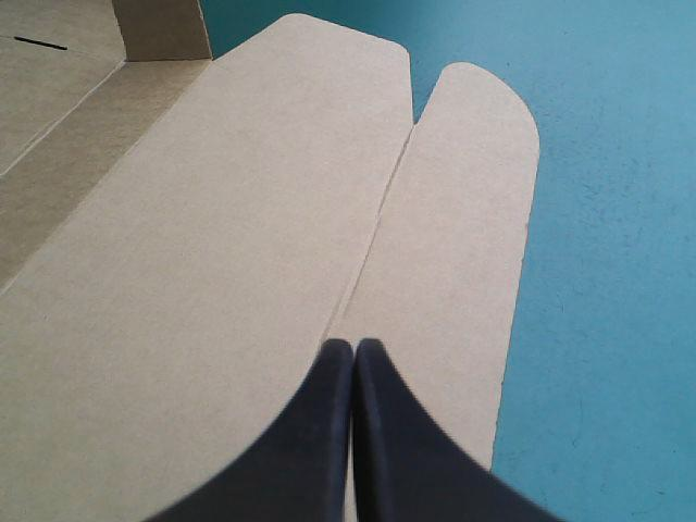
### Find out if the box at pixel (219, 218) is farther than 20 centimeters from the camera
(1) Yes
(2) No
1

### Say how far the box at pixel (219, 218) is from the point at (276, 123).
(1) 5 centimeters
(2) 24 centimeters
(3) 11 centimeters
3

### Is the point at (390, 320) or the point at (394, 33) the nearer one?
(1) the point at (390, 320)
(2) the point at (394, 33)
1

### Range to the point at (599, 425)?
(1) 28 centimeters
(2) 8 centimeters
(3) 15 centimeters
(4) 53 centimeters
1

